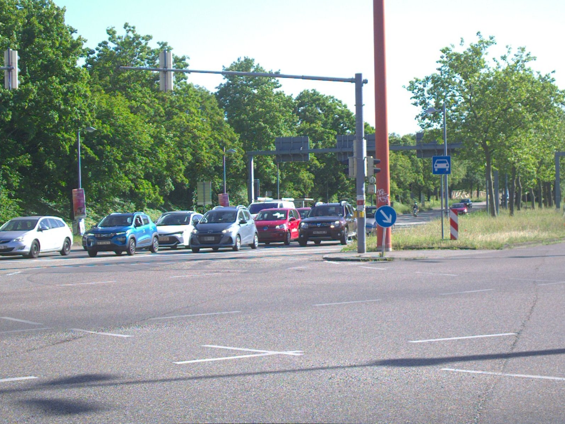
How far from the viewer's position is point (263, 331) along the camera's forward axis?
1408 centimetres

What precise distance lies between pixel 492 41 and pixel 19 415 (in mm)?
63815

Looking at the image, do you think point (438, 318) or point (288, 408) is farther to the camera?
point (438, 318)

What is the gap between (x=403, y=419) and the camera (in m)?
8.30

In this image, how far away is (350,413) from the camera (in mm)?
8529

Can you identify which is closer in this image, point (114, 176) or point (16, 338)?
point (16, 338)

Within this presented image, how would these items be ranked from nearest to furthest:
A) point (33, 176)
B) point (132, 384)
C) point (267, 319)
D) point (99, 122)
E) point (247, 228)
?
point (132, 384), point (267, 319), point (247, 228), point (99, 122), point (33, 176)

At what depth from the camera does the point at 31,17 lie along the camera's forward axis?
56779 mm

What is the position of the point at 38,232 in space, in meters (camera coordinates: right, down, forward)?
(-8.48, 0.71, 41.82)

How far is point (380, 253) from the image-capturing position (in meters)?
32.2

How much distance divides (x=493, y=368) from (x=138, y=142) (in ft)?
210

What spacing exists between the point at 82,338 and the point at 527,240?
2889 cm

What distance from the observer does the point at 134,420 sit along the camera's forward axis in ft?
27.4

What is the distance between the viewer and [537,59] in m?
69.6

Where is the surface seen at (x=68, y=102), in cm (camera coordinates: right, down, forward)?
(-1042, -528, 5880)

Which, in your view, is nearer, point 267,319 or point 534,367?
point 534,367

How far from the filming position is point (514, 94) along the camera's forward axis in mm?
69418

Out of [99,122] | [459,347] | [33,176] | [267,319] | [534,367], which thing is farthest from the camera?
[33,176]

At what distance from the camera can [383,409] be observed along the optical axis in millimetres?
8702

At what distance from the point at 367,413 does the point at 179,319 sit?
7343 millimetres

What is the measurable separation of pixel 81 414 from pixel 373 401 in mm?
2171

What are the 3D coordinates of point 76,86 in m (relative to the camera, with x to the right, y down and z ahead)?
(-9.97, -6.01, 58.29)

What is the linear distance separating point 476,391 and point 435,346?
3.03 meters
